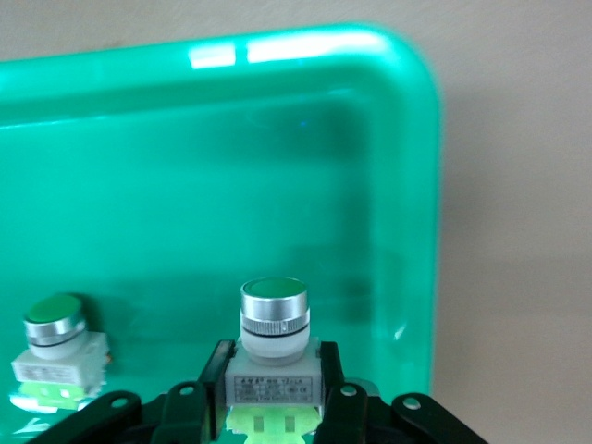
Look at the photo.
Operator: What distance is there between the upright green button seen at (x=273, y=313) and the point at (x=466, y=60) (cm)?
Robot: They're about 13.8 cm apart.
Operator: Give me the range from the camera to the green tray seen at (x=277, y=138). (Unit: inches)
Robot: Its depth is about 6.8 in.
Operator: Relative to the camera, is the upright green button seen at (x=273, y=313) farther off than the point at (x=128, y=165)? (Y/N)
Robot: N
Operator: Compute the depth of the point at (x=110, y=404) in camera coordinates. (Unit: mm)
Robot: It's roughly 106 mm from the lens.
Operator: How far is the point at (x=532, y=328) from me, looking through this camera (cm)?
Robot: I'd estimate 21.3 cm.
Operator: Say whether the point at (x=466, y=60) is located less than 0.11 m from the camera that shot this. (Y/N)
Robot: N
